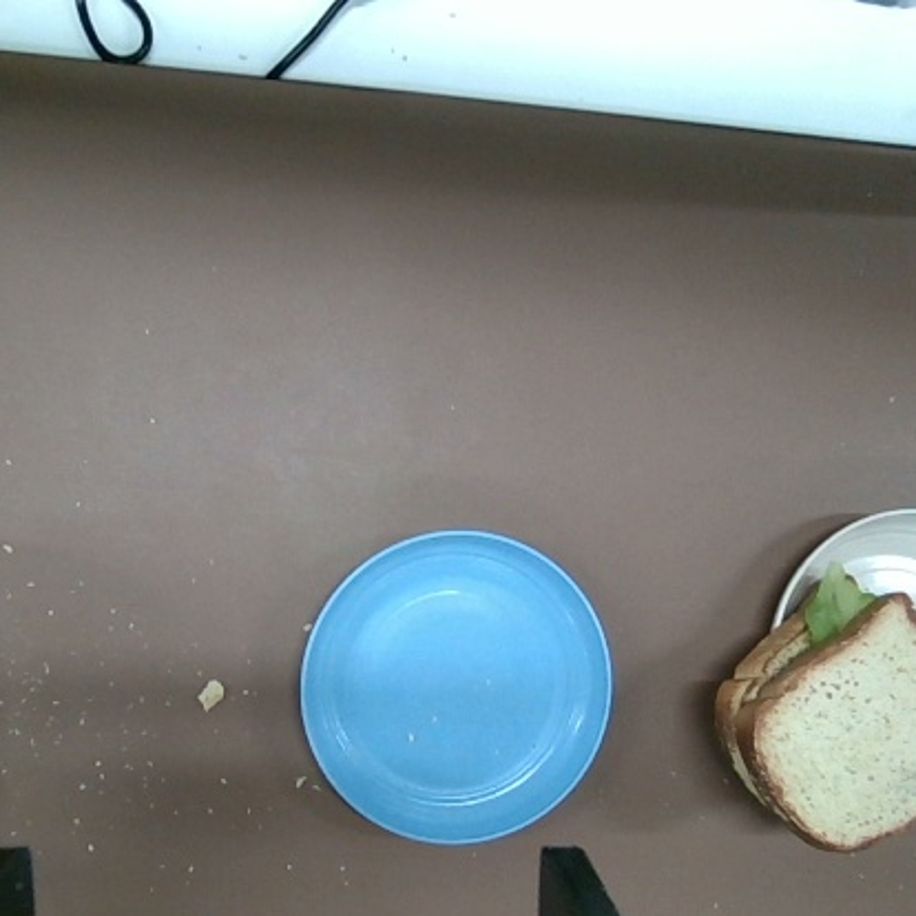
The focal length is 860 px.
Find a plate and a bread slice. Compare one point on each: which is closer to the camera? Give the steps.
Plate: at (456, 664), depth ≈ 55.3 cm
Bread slice: at (864, 731), depth ≈ 50.0 cm
Depths: 50.0 < 55.3
Answer: bread slice
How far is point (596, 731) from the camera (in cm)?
54.7
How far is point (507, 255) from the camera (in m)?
0.56
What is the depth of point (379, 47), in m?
0.52
